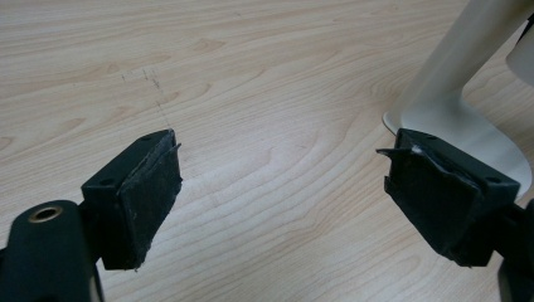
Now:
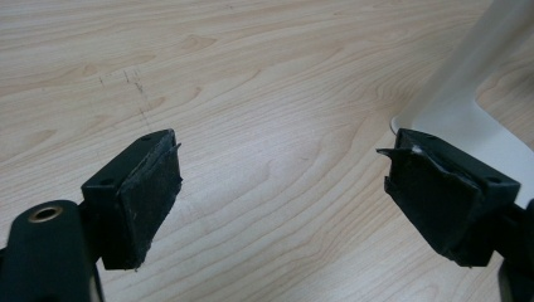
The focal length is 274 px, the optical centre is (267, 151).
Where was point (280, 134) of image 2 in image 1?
[281, 125]
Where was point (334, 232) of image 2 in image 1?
[327, 209]
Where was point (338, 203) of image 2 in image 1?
[332, 184]
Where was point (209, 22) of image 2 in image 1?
[219, 27]
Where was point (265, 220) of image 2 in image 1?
[266, 197]
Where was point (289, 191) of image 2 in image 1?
[288, 174]
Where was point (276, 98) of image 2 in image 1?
[278, 94]
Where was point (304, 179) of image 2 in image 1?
[301, 163]
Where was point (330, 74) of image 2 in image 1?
[328, 74]
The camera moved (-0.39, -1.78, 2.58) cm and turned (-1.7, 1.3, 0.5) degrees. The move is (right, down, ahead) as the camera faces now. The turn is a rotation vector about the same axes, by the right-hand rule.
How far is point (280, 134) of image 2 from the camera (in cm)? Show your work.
Match in image 1: (281, 125)
Lens distortion: small
Without the rotation = (281, 125) rotated by (1.7, -1.3, -0.5) degrees = (275, 117)
Shift in y = 117 − 134 = -17 px
Pixels from centre = 117 − 151 = -34 px
Depth = (focal length × move down − pixels from centre × move ahead) ÷ shift = (274 × (-1.78) − (-34) × 2.58) ÷ (-17) = (-487.72 − (-87.72)) ÷ (-17) = -400 ÷ (-17) = 23.5 cm
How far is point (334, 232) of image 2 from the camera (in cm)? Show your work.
Match in image 1: (327, 209)
Lens distortion: small
Without the rotation = (327, 209) rotated by (1.7, -1.3, -0.5) degrees = (321, 200)
Shift in y = 200 − 232 = -32 px
Pixels from centre = 200 − 151 = 49 px
Depth = (focal length × move down − pixels from centre × move ahead) ÷ shift = (274 × (-1.78) − 49 × 2.58) ÷ (-32) = (-487.72 − 126.42) ÷ (-32) = -614.14 ÷ (-32) = 19.2 cm
